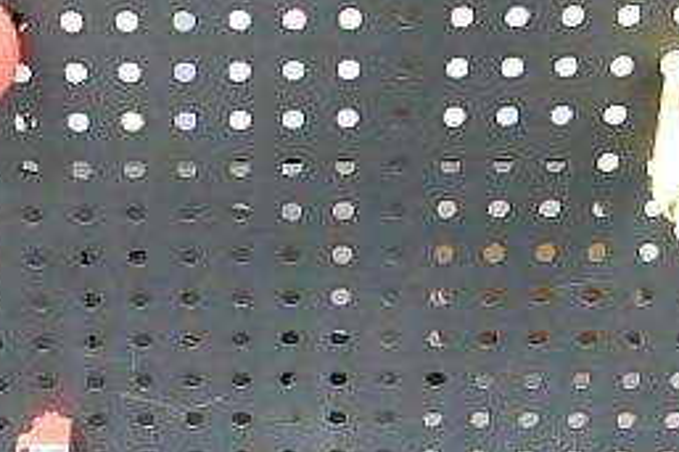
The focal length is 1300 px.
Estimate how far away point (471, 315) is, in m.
0.412
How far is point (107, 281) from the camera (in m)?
0.406
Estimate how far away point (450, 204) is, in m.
0.395
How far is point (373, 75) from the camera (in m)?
0.376
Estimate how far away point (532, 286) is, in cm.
40.8
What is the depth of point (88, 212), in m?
0.395
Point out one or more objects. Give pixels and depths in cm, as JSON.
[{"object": "black perforated pegboard panel", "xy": [154, 183], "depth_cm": 39.2}]
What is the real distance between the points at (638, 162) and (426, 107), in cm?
6.7
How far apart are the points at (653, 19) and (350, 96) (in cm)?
8.9
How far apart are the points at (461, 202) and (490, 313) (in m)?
0.042
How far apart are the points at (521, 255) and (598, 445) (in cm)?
8.0
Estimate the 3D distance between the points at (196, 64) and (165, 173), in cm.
3.7
